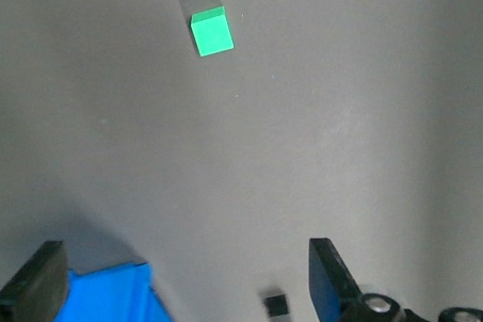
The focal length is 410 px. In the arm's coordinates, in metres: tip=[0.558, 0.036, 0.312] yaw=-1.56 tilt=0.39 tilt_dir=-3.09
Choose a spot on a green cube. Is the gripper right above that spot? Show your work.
Green cube: at (212, 30)
Spot straight below the gripper: (199, 41)
Gap right in the picture ≈ 0.013 m
Gap up in the picture ≈ 0.012 m
Picture right, in the arm's axes = (cos(yaw), sin(yaw)) = (cos(-1.56), sin(-1.56)) = (0.011, -1.000)
Picture up, in the arm's axes = (-sin(yaw), cos(yaw)) = (1.000, 0.011)
Move = gap right × picture right + gap up × picture up = 0.013 × (0.011, -1.000) + 0.012 × (1.000, 0.011) = (0.012, -0.013) m
Goal = tip + move = (0.558, 0.036) + (0.012, -0.013) = (0.570, 0.023) m
Distance to move = √(0.012² + (-0.013)²) = 0.018 m
Lined up (within 0.02 m)? 0.018 < 0.02, so yes
